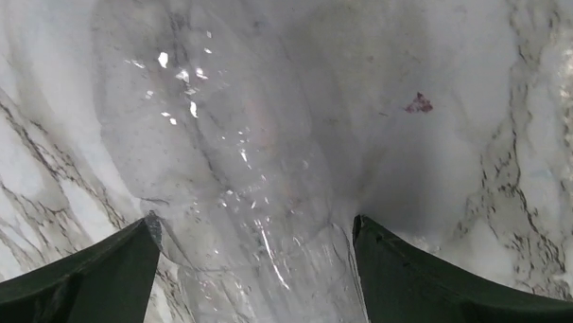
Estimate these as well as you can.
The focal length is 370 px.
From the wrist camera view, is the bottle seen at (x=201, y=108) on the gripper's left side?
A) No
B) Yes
B) Yes
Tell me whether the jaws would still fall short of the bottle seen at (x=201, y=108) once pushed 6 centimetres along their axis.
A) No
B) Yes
A) No
